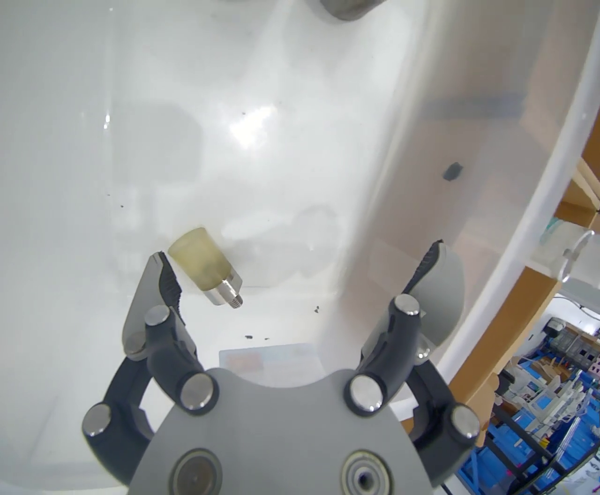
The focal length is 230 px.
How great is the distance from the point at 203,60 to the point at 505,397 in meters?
3.003

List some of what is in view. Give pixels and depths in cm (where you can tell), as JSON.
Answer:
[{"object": "clear tray", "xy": [397, 139]}, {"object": "small stud", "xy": [206, 273], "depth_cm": 14.5}]

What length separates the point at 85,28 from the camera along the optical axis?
0.091m

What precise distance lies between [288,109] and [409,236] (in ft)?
0.359

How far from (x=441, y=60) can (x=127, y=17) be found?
0.184 meters

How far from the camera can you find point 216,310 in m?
0.178

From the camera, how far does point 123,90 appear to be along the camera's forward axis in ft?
0.350

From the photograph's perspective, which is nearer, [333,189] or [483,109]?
[483,109]

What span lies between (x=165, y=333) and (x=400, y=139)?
0.595ft

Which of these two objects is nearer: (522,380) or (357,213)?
(357,213)

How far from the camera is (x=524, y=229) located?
3.44 inches

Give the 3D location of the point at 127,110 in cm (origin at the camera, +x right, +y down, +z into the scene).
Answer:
(-8.3, -6.7, 11.1)

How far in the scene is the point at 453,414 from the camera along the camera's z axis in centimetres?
6.4

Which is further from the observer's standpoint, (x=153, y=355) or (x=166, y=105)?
(x=166, y=105)

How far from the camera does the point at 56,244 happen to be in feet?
0.414

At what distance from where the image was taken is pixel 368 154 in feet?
0.524

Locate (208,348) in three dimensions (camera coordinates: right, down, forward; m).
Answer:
(-0.069, 0.092, 0.192)

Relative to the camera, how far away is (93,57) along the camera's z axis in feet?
0.320
